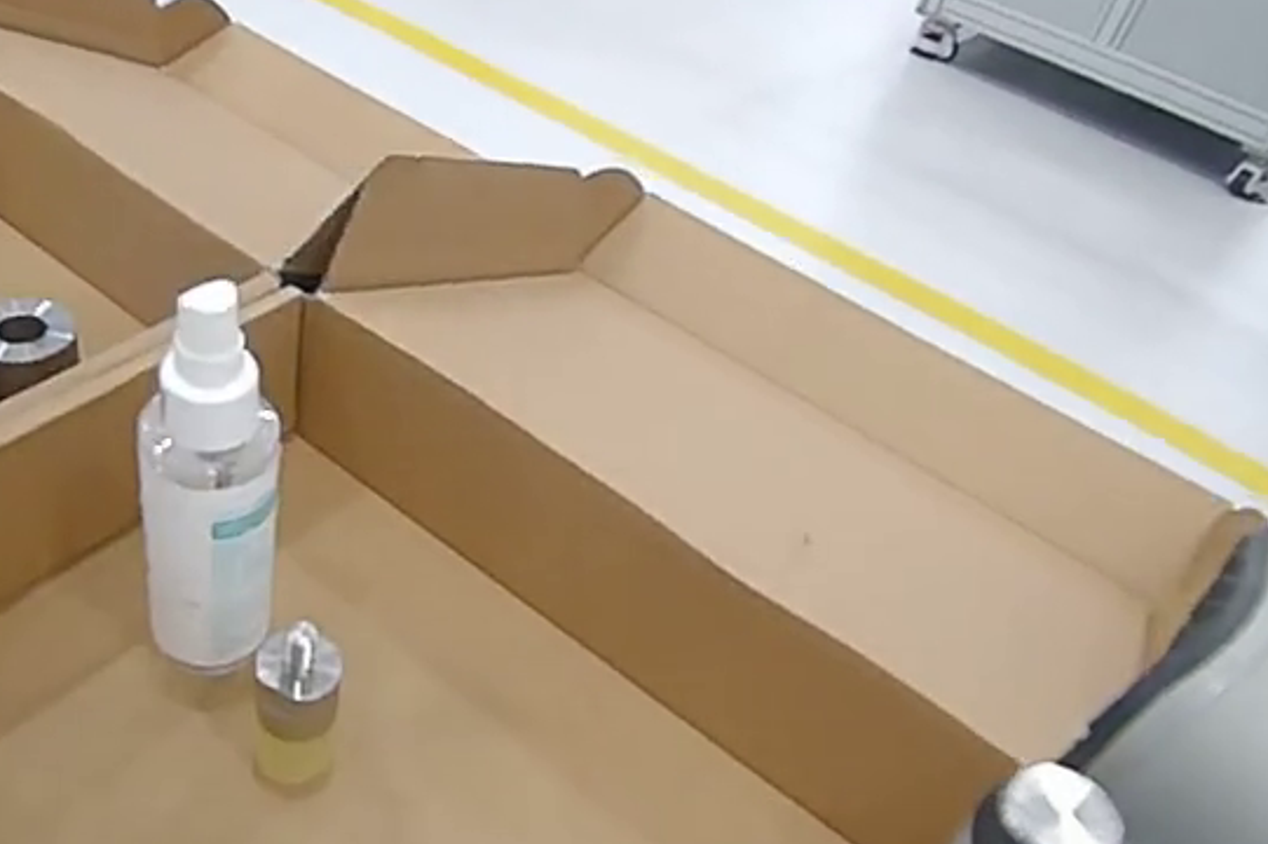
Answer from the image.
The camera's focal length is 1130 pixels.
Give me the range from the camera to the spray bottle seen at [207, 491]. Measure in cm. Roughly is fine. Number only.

31

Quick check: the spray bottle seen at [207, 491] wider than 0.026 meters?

yes

